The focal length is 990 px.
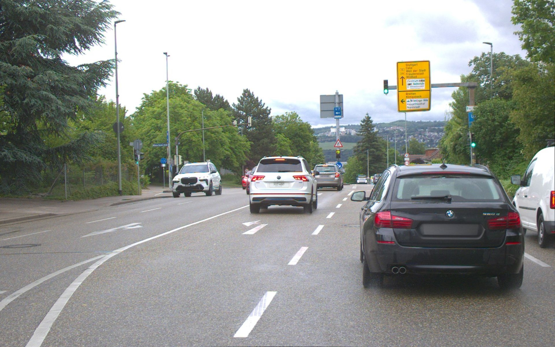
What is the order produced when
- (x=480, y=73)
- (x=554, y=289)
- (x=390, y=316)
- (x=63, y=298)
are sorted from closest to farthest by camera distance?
(x=390, y=316) < (x=63, y=298) < (x=554, y=289) < (x=480, y=73)

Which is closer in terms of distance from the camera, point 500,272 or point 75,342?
point 75,342

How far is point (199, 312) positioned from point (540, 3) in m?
23.8

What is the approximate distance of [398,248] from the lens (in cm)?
1031

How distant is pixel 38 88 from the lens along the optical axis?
40042 mm

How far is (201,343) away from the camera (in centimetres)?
838

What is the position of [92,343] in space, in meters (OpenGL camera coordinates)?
(-1.54, -1.45, -8.32)

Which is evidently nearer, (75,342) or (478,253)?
(75,342)

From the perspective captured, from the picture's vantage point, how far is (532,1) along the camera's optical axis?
3167 centimetres

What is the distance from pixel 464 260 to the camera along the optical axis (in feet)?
33.3

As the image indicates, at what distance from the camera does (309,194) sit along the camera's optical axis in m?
27.7

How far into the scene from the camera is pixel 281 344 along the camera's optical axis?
8.31 metres

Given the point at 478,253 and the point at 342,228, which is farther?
the point at 342,228

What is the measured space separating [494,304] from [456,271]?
65cm

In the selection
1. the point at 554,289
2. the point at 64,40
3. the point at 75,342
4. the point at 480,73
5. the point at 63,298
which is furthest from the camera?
the point at 480,73

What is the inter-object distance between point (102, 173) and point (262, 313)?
40213 mm

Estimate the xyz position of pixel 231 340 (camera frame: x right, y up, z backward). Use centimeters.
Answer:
(-38, -144, -846)

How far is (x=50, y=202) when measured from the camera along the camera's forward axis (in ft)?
131

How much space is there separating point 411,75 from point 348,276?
46708 millimetres

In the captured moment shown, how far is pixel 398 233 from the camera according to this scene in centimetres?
1042

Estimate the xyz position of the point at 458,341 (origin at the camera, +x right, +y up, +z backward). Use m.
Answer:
(1.56, -1.46, -8.47)

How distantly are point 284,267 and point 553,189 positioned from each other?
5525mm

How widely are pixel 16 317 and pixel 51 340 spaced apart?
141cm
